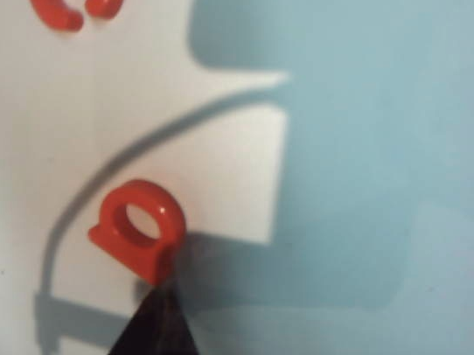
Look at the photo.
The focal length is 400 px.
Q: Do you know how wide the small orange-red rounded letter magnet at column 148, row 256 is in centimeters? No need to be exact.
A: around 2 cm
